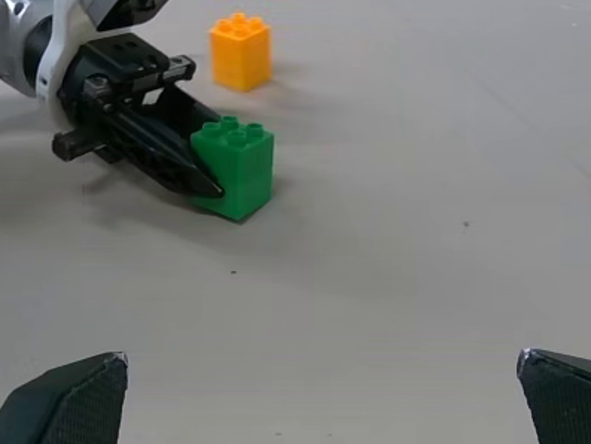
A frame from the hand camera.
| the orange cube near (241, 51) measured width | 43mm |
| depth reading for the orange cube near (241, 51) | 387mm |
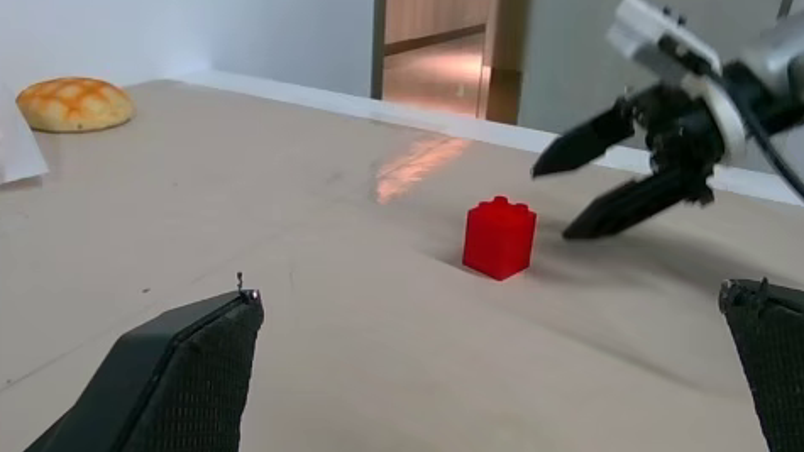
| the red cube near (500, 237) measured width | 41mm |
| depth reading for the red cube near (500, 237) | 400mm |
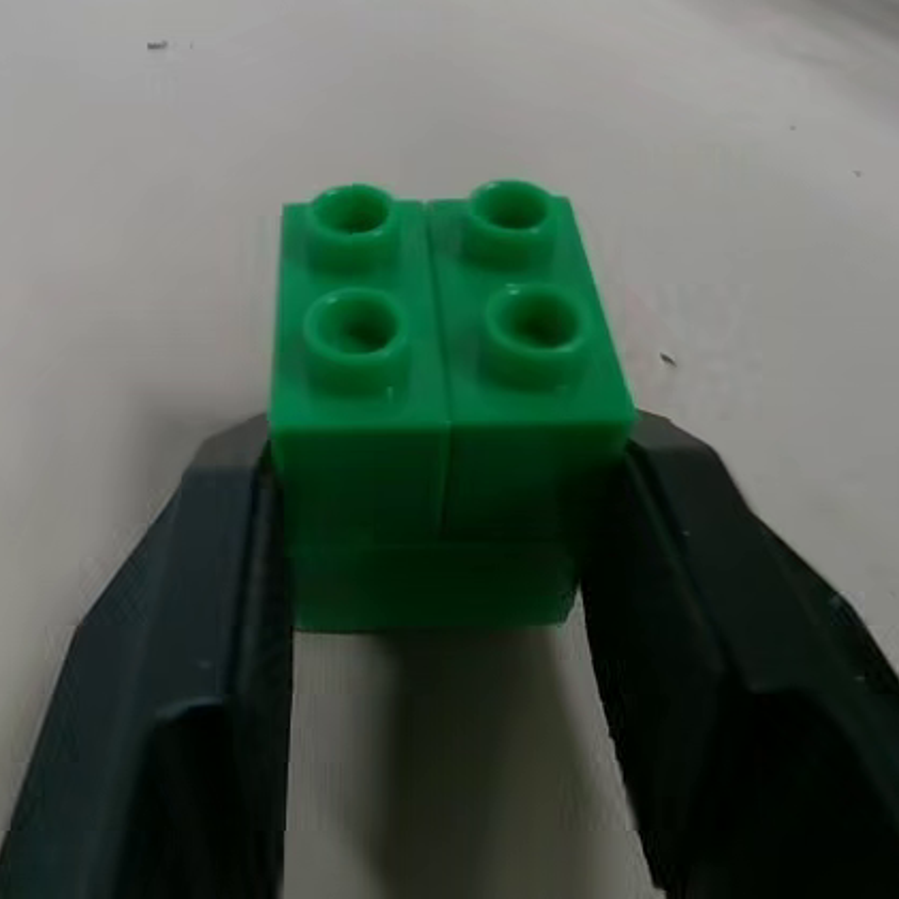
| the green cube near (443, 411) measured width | 32mm |
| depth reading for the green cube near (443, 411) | 74mm |
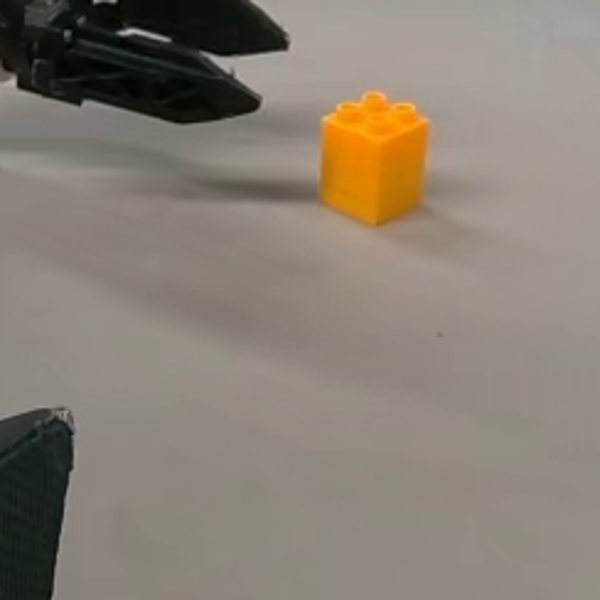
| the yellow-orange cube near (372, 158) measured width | 41mm |
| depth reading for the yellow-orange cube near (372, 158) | 363mm |
